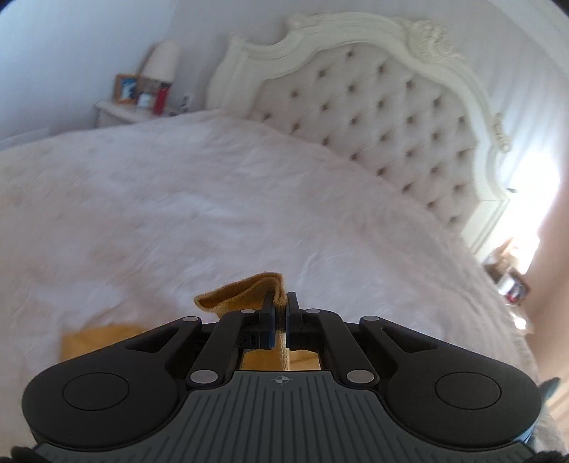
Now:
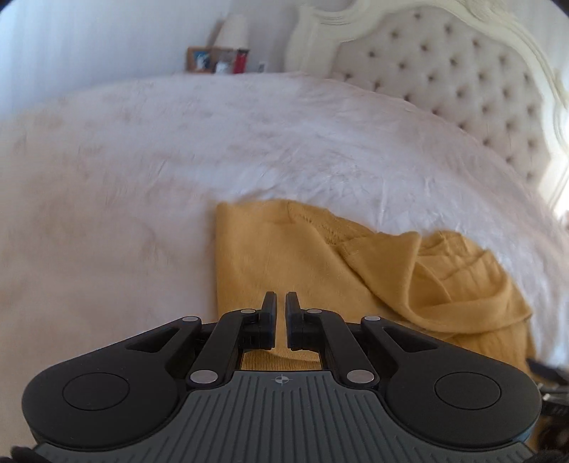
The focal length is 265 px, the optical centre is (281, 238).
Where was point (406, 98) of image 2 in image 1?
[324, 142]
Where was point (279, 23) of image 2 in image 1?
[209, 53]
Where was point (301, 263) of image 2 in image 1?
hidden
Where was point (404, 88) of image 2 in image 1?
[324, 131]
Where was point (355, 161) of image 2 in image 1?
[220, 253]
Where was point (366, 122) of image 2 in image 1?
[266, 179]
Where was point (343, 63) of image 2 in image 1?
[264, 102]
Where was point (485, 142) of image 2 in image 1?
[405, 189]
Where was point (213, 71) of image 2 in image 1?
[136, 103]
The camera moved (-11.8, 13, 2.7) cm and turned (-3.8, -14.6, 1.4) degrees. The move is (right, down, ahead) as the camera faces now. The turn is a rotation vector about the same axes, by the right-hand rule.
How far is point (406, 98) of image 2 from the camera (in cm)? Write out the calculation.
Same point in image 1: (324, 142)
Lens distortion: too large to triangulate
Depth by eye ≈ 104.1 cm
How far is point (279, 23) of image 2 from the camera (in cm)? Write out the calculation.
Same point in image 1: (209, 53)
Lens distortion: too large to triangulate
Depth by eye ≈ 115.6 cm
